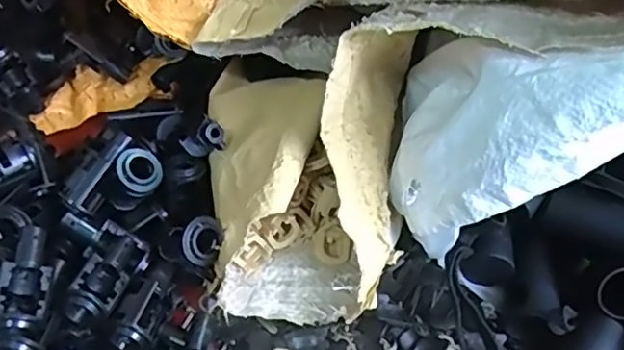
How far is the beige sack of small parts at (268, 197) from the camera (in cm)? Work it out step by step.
Edge pixels: (344, 33), (320, 323)
Real size: about 17.0 cm
Size in the image = sqrt((344 - 320)^2 + (323 - 33)^2) = 291 px
Focal length: about 590 px
Depth = focal length * real size / size in the image = 590 * 17.0 / 291 = 34.5 cm
